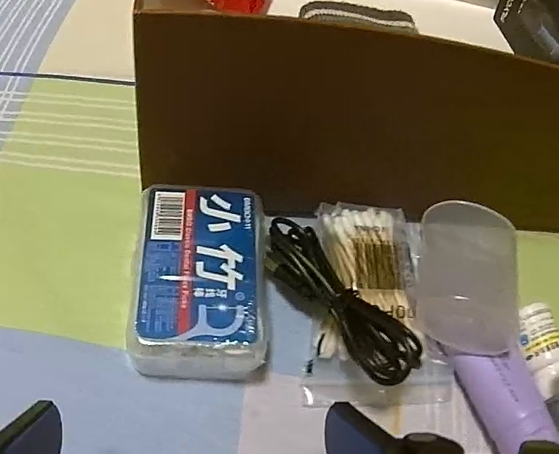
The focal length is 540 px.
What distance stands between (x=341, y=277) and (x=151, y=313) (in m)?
0.088

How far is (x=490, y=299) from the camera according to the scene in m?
0.241

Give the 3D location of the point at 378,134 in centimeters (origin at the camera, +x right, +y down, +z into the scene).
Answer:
(4.4, -4.1, 23.4)

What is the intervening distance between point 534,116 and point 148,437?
22.1 cm

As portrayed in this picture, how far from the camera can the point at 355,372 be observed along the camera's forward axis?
0.781 ft

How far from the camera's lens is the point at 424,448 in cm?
9.6

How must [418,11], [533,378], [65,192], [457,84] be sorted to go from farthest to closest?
[418,11] > [65,192] > [533,378] > [457,84]

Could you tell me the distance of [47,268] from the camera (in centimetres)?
24.1

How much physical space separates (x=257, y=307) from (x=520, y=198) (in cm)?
16.5

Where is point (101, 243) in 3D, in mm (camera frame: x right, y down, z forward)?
(-86, 7, 254)

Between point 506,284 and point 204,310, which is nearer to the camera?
point 204,310

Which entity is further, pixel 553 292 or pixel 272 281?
pixel 553 292

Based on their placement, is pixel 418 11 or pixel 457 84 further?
pixel 418 11

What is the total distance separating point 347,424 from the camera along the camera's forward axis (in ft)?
0.408

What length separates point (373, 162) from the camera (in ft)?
0.819

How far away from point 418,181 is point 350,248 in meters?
0.051

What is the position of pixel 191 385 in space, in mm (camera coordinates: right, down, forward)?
(-37, 67, 222)

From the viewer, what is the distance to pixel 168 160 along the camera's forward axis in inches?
9.37

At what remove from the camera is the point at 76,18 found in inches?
13.79

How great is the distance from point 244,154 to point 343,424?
141mm

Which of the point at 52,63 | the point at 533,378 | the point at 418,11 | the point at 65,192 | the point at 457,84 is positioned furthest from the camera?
the point at 418,11

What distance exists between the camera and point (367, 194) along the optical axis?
27.0cm

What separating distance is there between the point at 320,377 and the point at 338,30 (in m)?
0.145
